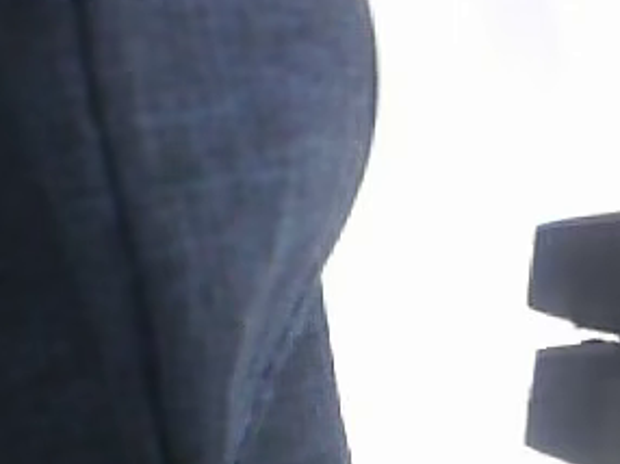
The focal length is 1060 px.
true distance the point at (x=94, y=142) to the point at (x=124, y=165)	0.4 centimeters
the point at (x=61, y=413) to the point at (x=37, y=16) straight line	4.0 centimeters
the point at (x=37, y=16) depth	10.0 centimeters
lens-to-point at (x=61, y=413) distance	10.7 centimeters
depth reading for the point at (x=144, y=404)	10.2 centimeters
